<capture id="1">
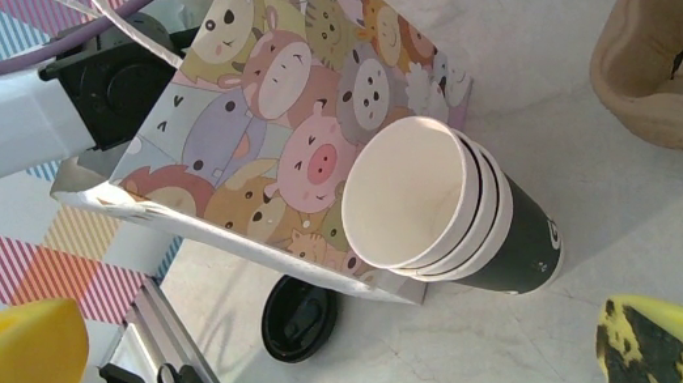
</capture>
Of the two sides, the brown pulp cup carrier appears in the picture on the right.
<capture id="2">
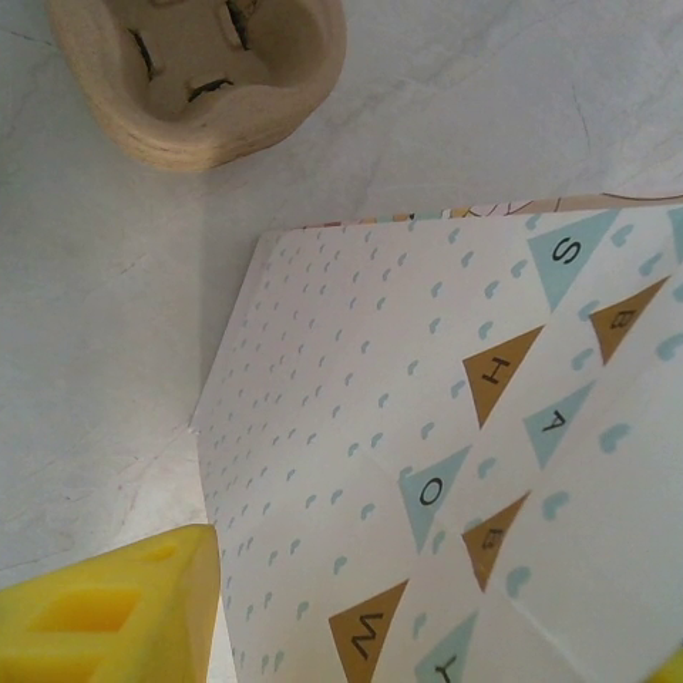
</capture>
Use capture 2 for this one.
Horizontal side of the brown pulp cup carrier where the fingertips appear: right
